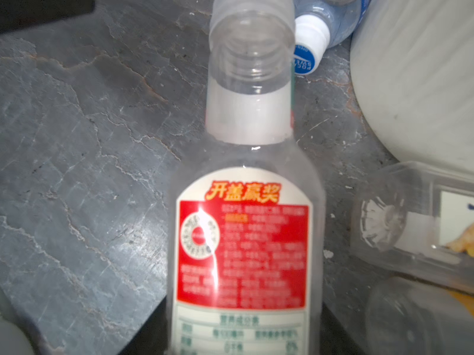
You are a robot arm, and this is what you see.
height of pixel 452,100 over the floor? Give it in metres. approx. 0.064 m
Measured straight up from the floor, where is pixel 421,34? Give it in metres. approx. 0.070 m
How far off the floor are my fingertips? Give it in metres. approx. 0.059 m
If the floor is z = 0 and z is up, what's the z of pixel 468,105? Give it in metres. approx. 0.068 m
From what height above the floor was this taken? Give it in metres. approx. 0.161 m
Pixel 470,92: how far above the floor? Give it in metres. approx. 0.072 m
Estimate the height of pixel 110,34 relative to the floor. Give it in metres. approx. 0.000 m
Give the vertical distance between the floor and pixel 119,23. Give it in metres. approx. 0.000 m
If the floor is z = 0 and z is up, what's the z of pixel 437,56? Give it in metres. approx. 0.071 m
